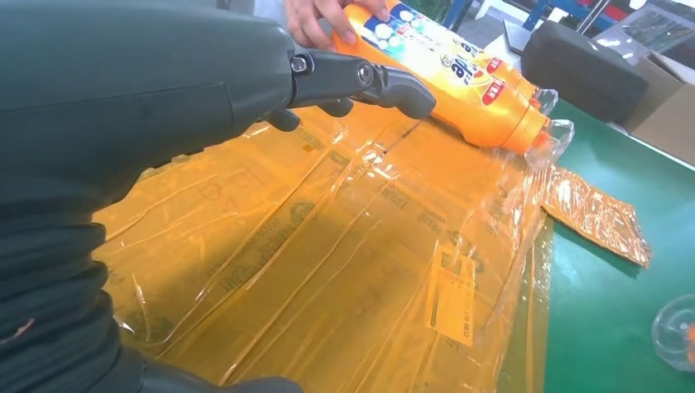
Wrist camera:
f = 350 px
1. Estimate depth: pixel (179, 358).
~0.164 meters
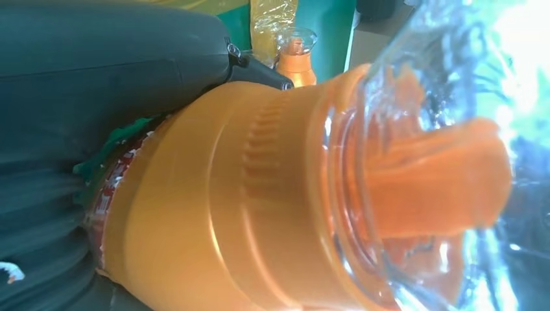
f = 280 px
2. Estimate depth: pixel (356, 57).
~0.838 meters
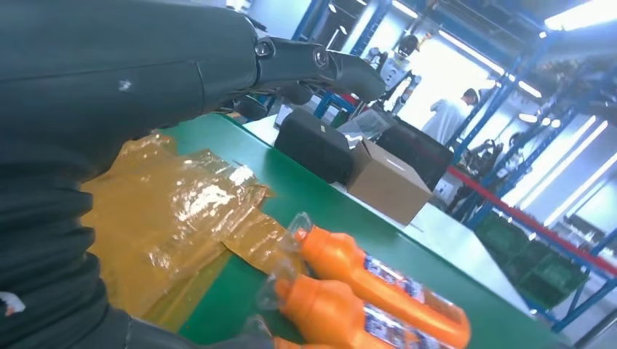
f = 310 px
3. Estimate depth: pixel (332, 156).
~0.840 meters
